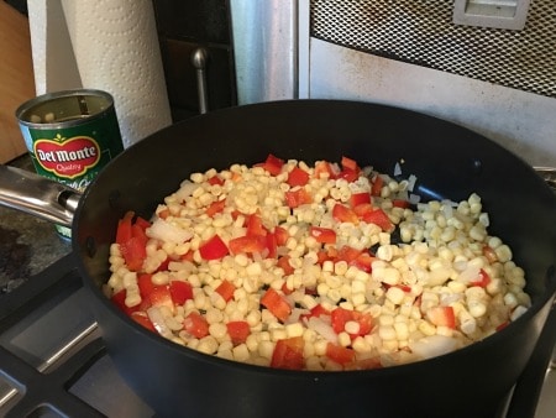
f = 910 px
(1) Find out if the diced red bell pepper located at (124, 228) is farther than 40 cm from the camera
Yes or no?
Solution: Yes
(2) Compute the depth of the canned food can in camera coordinates. Answer in cm. A rough figure will do.
Solution: Around 63 cm
(3) At what distance from the camera does the vegetable mixture in pan appear? Answer in cm. A rough figure will do.
Solution: Around 61 cm
(4) which of the surface at (256, 217) and the surface at (324, 339) does the camera see from farther away
Solution: The surface at (256, 217)
(5) depth of the surface at (257, 8)
Answer in cm. A rough figure will do.
Solution: Around 67 cm
(6) how far is the vegetable mixture in pan located at (313, 266) from the canned food can located at (71, 136) in real life
Answer in cm. A rough figure will do.
Solution: Around 19 cm
